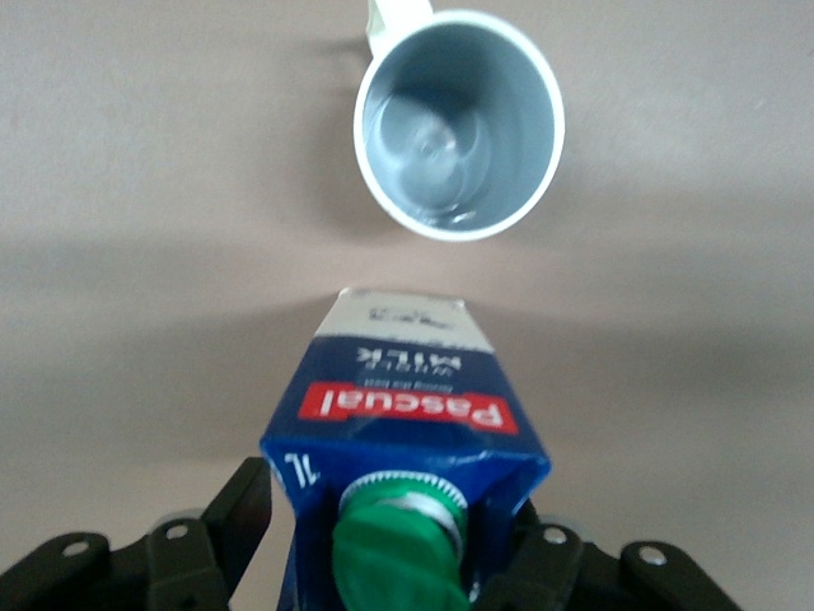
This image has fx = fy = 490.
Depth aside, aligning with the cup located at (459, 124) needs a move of 37 millimeters right and 155 millimeters up.
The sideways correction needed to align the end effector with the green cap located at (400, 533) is 8 millimeters right.
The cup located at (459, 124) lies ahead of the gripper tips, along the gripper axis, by 122 millimeters.
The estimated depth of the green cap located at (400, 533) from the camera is 112 millimeters.
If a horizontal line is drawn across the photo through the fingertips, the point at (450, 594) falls below it.
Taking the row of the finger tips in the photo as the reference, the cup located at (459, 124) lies above it.
